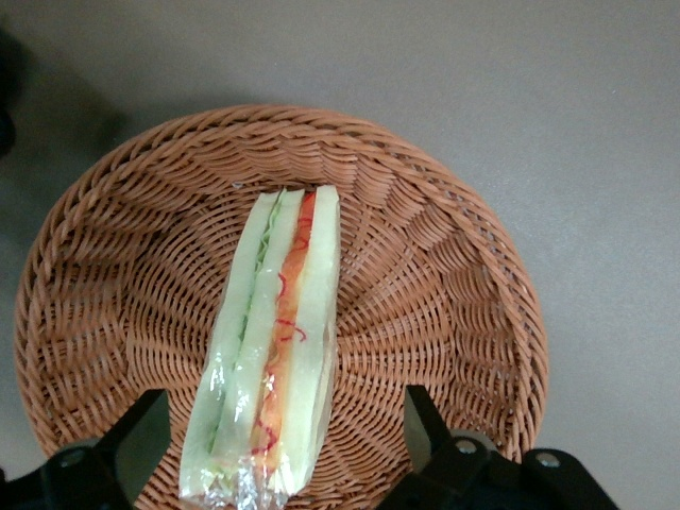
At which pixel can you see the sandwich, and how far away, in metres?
(275,340), 0.174 metres

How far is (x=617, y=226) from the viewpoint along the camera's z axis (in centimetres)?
24.9

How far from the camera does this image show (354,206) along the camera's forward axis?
0.797 ft

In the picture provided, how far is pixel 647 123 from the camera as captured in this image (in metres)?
0.236

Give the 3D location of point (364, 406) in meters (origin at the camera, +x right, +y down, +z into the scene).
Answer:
(0.014, 0.095, 0.268)

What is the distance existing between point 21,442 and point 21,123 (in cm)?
22.8

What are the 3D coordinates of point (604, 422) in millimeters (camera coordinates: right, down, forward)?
(176, 109, 277)

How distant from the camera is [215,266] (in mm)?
256

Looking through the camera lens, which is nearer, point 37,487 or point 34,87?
point 37,487

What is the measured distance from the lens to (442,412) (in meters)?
0.271

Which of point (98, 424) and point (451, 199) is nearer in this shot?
point (451, 199)

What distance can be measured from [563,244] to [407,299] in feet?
0.336

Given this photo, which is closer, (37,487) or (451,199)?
(37,487)

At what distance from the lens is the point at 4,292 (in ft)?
0.916

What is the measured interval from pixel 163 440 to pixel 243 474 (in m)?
0.031

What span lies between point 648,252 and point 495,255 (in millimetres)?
121

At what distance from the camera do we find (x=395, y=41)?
0.767 ft

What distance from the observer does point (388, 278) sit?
248 mm
